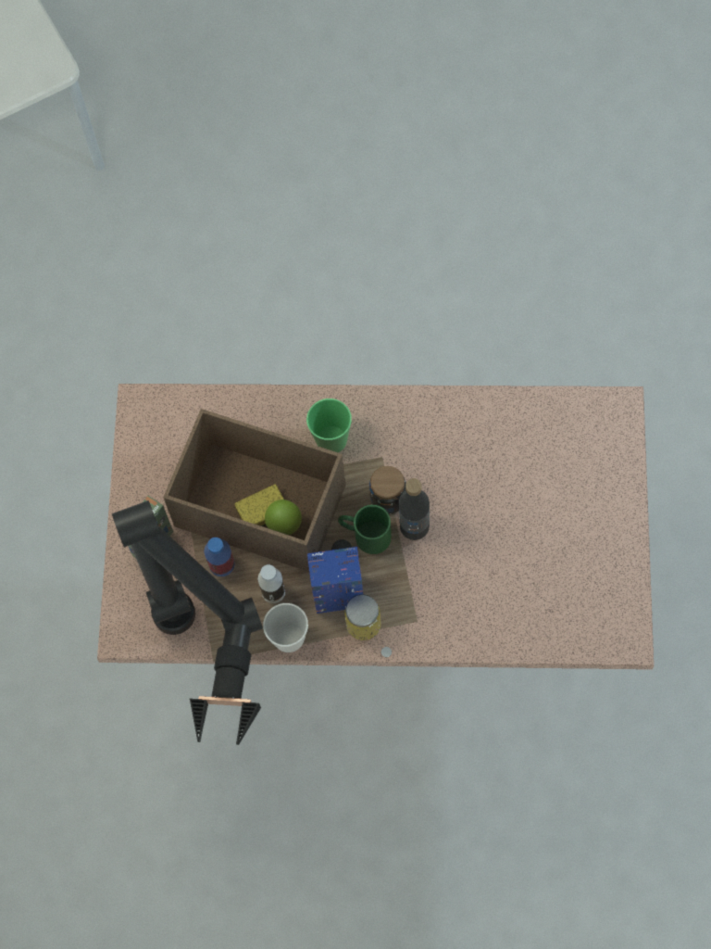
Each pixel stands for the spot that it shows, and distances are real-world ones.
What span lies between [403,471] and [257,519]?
1.041ft

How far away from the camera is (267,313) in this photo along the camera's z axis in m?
4.908

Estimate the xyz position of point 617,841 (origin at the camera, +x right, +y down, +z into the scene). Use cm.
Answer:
(62.8, 88.2, 435.9)

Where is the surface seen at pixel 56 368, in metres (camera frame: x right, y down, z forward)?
(-0.804, -0.285, 4.872)

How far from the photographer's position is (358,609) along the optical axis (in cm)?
351.9

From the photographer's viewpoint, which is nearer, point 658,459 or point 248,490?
point 248,490

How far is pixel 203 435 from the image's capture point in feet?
12.027

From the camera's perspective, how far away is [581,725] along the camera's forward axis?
4.466m

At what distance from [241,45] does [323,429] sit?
1.869m

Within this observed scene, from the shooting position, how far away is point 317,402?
3.671 m

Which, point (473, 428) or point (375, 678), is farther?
point (375, 678)

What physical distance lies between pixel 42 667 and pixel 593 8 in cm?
243.6

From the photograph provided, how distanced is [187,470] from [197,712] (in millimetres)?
502

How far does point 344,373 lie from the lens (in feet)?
15.860

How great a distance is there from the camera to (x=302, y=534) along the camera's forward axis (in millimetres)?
3683

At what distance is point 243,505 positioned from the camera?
3677mm

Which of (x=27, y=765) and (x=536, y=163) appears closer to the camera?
(x=27, y=765)
